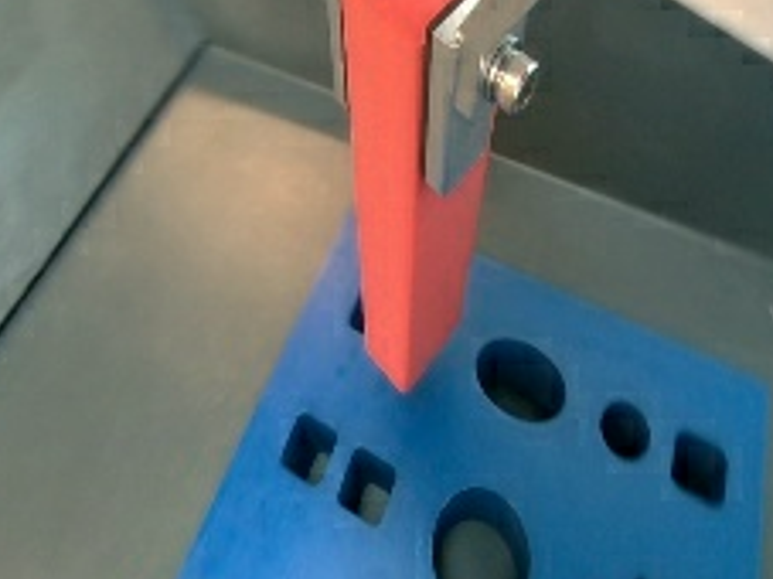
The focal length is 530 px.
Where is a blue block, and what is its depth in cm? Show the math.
Pixel: (631, 481)
Edges: (243, 444), (764, 444)
Apparent span = 764 − 243 = 521 px
Real span ≈ 24.9 cm
Depth = focal length × real span ÷ apparent span = 530 × 24.9 ÷ 521 = 25.3 cm
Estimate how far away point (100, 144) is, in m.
0.421
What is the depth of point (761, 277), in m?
0.335
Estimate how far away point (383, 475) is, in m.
0.276
